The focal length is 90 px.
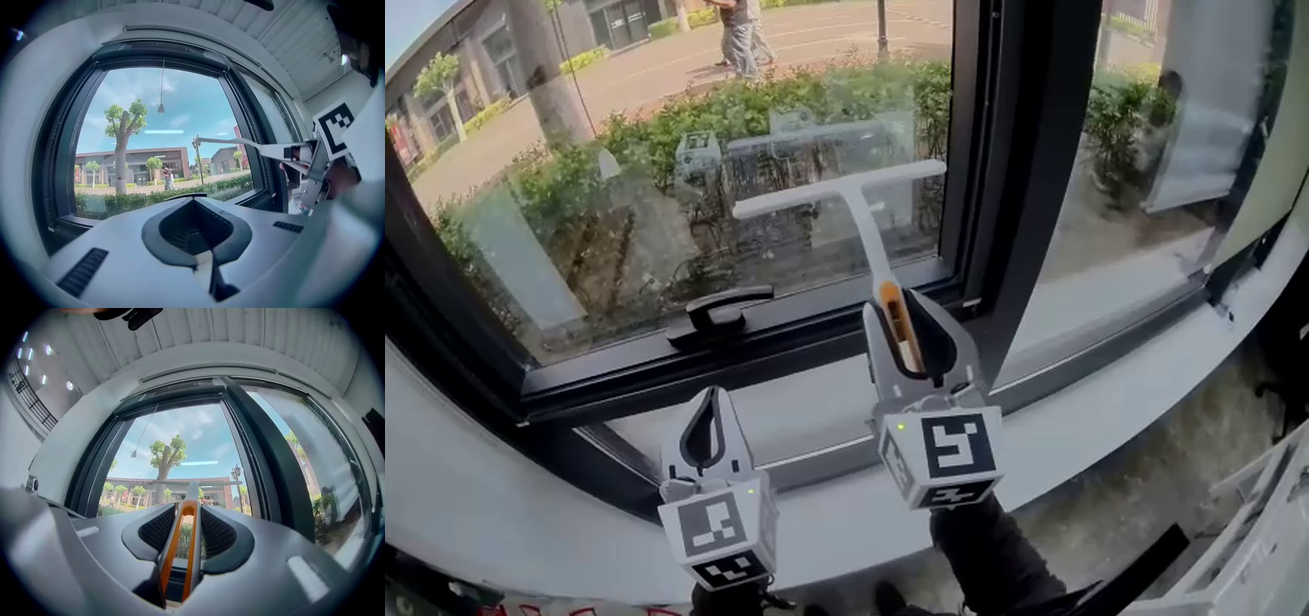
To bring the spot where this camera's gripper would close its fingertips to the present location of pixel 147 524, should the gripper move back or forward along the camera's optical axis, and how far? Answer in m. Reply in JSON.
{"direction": "back", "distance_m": 0.052}

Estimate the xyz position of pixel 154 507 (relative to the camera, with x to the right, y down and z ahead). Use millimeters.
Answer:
(-37, 48, 84)

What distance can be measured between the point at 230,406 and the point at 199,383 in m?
0.825

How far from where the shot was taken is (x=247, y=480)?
0.857ft

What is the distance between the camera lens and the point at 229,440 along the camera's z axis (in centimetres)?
37.2

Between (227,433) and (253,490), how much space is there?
0.275 m

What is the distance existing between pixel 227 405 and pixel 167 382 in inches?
18.79

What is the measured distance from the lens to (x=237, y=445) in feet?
1.106

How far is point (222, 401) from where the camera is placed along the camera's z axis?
0.452 metres

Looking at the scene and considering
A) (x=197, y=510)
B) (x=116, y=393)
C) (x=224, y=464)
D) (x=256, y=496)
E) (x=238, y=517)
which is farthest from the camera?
(x=116, y=393)

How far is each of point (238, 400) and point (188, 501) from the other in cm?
45.5

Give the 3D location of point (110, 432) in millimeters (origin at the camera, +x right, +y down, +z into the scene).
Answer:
(-576, -198, 520)

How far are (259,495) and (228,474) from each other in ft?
0.410

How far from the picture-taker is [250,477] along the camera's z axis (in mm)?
241

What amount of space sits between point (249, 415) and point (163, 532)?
0.397m

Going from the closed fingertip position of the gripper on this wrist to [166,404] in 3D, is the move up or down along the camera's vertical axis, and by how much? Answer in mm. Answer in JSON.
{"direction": "up", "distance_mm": 388}

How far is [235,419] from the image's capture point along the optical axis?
334 mm

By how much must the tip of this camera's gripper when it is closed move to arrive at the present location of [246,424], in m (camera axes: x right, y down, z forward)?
(0.207, -0.180, 0.179)

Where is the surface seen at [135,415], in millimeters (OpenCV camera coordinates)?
(-400, -323, 567)

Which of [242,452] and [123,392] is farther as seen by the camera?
[123,392]

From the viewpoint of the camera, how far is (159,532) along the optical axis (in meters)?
0.067

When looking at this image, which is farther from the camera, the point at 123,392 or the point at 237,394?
the point at 123,392

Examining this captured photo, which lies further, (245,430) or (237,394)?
(237,394)

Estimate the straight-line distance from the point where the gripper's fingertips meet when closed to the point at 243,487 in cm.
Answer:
22.3

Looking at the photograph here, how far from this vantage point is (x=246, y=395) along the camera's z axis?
34.9 centimetres

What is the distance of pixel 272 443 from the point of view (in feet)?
0.665

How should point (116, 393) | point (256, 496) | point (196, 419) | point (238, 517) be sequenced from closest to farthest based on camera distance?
point (238, 517), point (256, 496), point (196, 419), point (116, 393)
